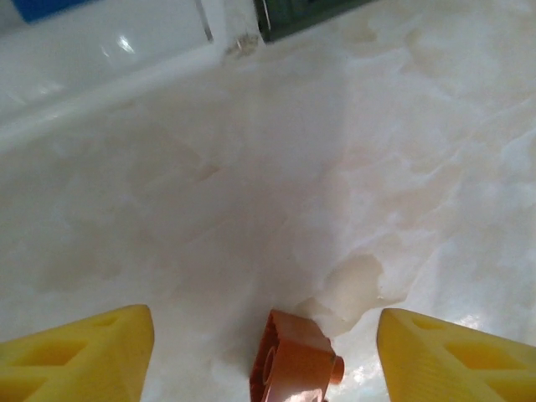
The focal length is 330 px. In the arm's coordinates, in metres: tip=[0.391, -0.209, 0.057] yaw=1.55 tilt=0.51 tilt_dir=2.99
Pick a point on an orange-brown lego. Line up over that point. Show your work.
Orange-brown lego: at (295, 360)
Going straight down, the gripper lands at: (257, 292)
Offset right in the image ≈ 0.010 m
Offset up in the image ≈ -0.015 m
Image right, in the arm's axes = (cos(yaw), sin(yaw)) = (cos(1.55), sin(1.55)) = (0.021, 1.000)
Image up, in the arm's axes = (-sin(yaw), cos(yaw)) = (-1.000, 0.021)
Move = offset right * image right + offset up * image up = 0.010 * (0.021, 1.000) + (-0.015) * (-1.000, 0.021) = (0.015, 0.010) m
Target = tip + move = (0.391, -0.209) + (0.015, 0.010) = (0.406, -0.199) m
Distance to move = sqrt(0.015^2 + 0.010^2) = 0.018 m
Lined up before moving (within 0.02 m)? 0.018 < 0.02, so yes
